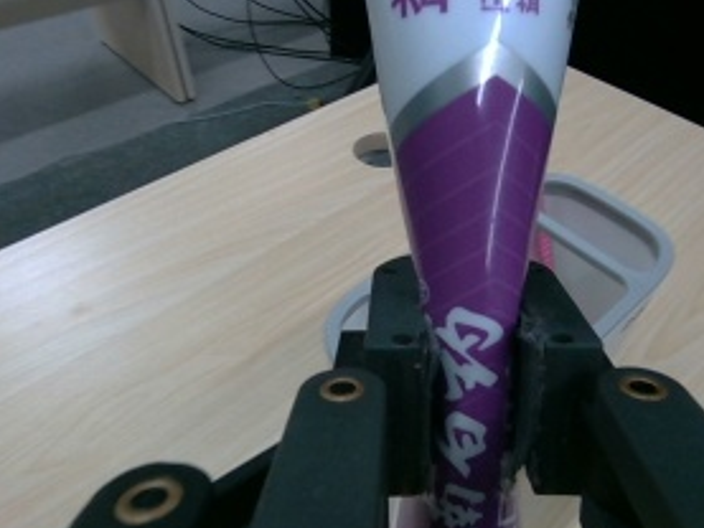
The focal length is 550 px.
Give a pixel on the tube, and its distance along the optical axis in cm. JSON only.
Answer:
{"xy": [479, 199], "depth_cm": 7.7}

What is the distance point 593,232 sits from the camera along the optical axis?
0.832 feet

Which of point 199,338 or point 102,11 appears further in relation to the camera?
point 102,11

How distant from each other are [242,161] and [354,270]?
15.3cm

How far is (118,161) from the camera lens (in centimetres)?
158.7

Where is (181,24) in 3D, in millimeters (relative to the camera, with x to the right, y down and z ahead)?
(-611, -873, 2073)

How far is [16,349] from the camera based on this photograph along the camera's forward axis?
0.339 meters

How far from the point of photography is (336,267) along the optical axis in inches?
14.77

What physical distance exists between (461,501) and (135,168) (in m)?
1.623

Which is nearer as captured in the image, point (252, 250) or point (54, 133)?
point (252, 250)

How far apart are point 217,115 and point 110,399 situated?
5.083ft

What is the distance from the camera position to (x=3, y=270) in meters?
0.382

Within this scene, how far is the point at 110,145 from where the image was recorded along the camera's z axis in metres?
1.636

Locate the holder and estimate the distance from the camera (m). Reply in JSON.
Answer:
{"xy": [623, 242], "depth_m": 0.242}

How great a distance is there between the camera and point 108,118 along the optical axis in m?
1.731

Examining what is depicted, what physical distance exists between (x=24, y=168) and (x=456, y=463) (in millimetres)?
1749

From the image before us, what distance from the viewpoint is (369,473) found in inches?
2.16

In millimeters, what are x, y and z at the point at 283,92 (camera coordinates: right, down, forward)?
(-217, -556, 1820)

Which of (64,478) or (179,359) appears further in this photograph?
(179,359)
